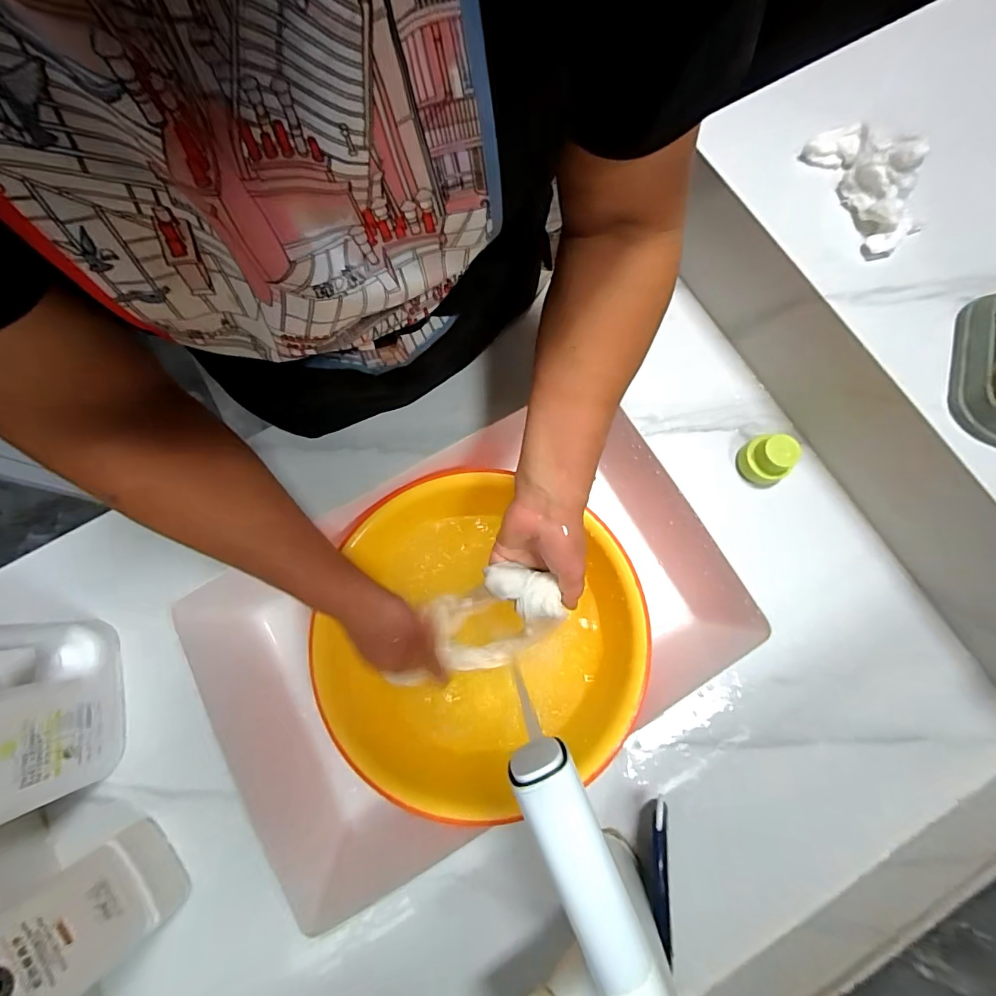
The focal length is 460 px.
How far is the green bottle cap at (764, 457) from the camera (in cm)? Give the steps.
Edges: (735, 458), (801, 458)
Physical size ≈ 6.4 cm
Apparent size = 801 − 735 = 66 px
Depth = focal length × physical size / apparent size = 460 × 6.4 / 66 = 44.6 cm
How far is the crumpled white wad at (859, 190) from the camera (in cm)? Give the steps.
Edges: (865, 123), (865, 259)
Physical size ≈ 11.2 cm
Apparent size = 259 − 123 = 136 px
Depth = focal length × physical size / apparent size = 460 × 11.2 / 136 = 37.9 cm
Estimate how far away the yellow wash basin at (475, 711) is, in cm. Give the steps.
Edges: (480, 470), (480, 825)
Physical size ≈ 37.2 cm
Apparent size = 825 − 470 = 355 px
Depth = focal length × physical size / apparent size = 460 × 37.2 / 355 = 48.2 cm
